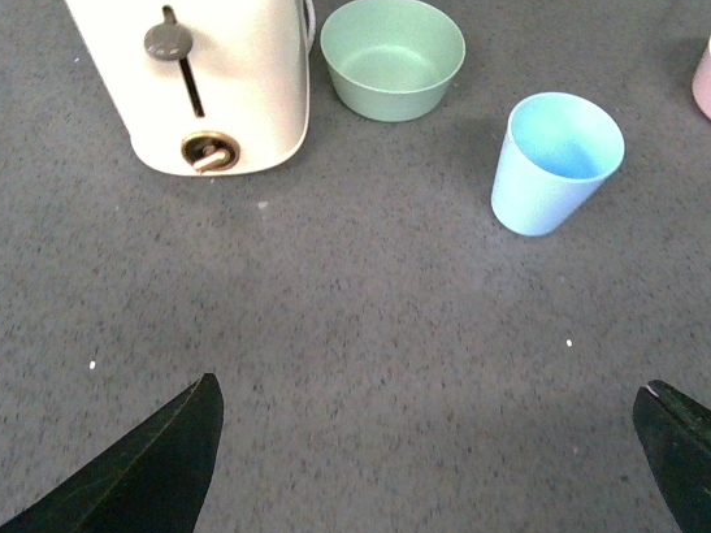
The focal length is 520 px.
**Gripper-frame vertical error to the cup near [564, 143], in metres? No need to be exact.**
down: 0.03 metres

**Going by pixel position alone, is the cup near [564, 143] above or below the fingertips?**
above

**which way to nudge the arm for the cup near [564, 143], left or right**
right

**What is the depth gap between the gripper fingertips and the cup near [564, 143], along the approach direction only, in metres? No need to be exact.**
~0.30 metres

